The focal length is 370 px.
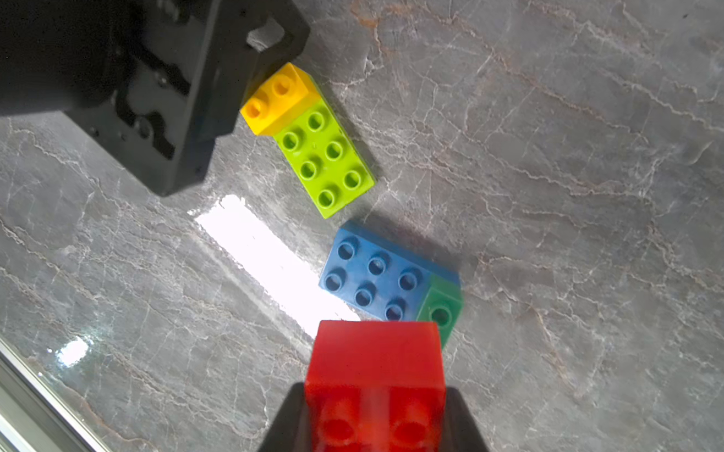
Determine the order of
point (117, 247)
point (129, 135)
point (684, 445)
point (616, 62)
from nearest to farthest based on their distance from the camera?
1. point (129, 135)
2. point (616, 62)
3. point (684, 445)
4. point (117, 247)

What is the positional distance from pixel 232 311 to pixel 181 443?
0.090m

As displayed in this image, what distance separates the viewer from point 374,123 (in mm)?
187

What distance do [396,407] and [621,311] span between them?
0.153 m

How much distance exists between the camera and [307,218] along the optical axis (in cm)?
20.2

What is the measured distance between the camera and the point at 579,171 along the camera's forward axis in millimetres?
175

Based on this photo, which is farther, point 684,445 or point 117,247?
point 117,247

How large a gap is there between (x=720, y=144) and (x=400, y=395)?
0.186m

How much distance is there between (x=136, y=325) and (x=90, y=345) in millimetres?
36

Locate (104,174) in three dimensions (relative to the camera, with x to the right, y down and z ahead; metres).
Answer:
(-0.150, -0.029, 0.220)

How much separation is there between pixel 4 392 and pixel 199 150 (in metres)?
0.277

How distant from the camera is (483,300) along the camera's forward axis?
19.3 centimetres

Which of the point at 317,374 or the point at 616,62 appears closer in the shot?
the point at 317,374

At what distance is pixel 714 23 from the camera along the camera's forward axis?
15.4 cm

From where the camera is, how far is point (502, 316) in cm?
19.3

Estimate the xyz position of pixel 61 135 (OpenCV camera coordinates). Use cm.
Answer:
(-17.7, -5.1, 22.1)

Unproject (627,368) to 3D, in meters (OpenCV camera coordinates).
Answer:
(0.132, 0.066, 0.187)

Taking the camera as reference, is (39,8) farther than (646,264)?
No

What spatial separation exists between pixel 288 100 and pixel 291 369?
140mm

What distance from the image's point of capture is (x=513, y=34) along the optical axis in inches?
6.66

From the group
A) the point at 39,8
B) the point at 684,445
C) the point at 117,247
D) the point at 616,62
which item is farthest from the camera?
the point at 117,247

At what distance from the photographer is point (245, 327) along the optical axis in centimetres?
22.0

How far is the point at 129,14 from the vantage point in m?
0.090
